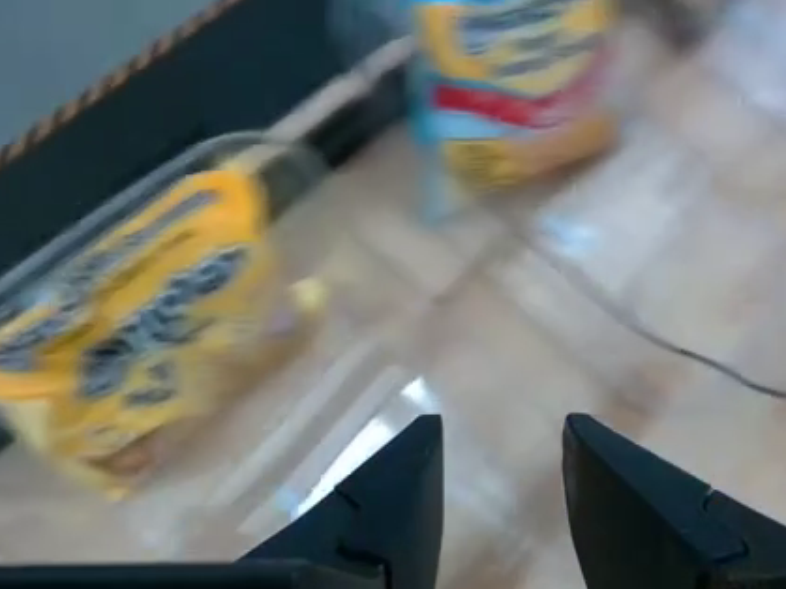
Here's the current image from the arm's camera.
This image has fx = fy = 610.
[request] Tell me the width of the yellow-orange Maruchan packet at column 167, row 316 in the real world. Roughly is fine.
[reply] 5 in
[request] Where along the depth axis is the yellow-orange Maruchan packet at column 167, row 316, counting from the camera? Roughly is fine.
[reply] 9 in
